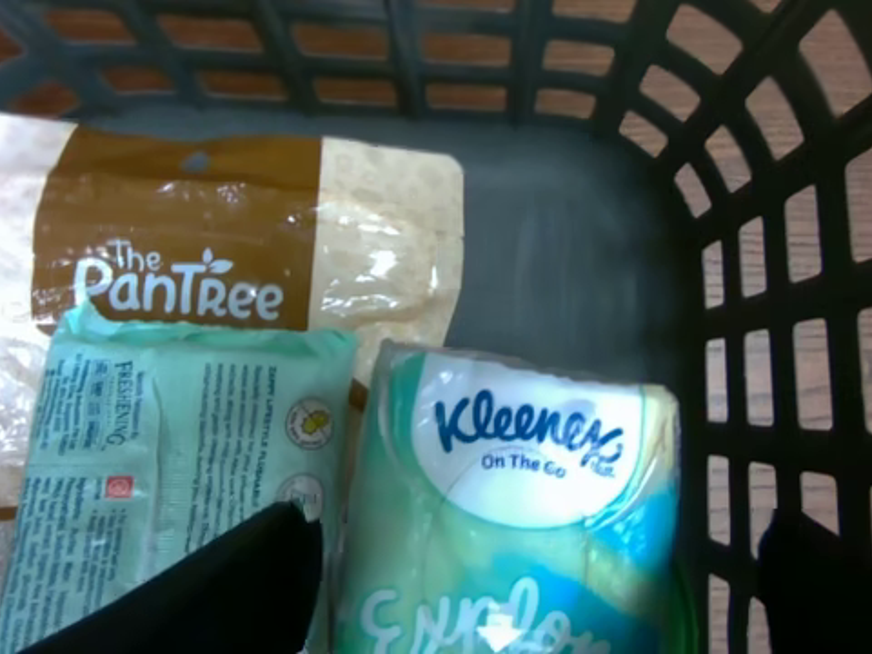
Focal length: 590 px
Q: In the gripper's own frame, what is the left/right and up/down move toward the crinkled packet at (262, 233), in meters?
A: left: 0.074m, then up: 0.023m
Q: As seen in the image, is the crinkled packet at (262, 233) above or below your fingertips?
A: above
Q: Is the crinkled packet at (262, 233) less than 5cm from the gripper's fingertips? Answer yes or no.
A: no
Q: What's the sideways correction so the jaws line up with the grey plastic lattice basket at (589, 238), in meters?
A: right: 0.024m
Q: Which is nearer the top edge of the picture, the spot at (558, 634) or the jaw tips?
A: the jaw tips
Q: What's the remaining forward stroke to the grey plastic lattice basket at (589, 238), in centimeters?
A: ~13.2cm
